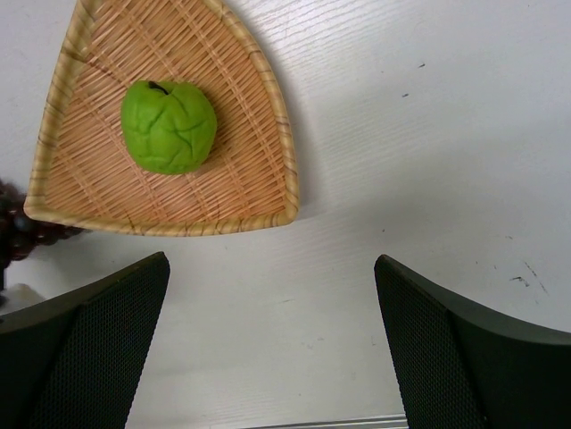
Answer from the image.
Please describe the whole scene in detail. A green, fruit-like object with a dark stem rests in a woven wicker basket on a scuffed white surface. A cluster of dark, rounded shapes is partly visible at the left edge. Two black gripper fingers extend into view from the lower corners.
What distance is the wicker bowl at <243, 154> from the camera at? 28.4 cm
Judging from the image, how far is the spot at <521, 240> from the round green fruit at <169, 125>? 27.6 cm
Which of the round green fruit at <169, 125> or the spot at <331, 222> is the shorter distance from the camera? the round green fruit at <169, 125>
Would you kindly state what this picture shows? The picture shows a green, fruit-like object in a woven basket on a white surface, with two black gripper fingers in the foreground.
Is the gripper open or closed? The gripper is open.
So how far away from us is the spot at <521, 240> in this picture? 27.1 cm
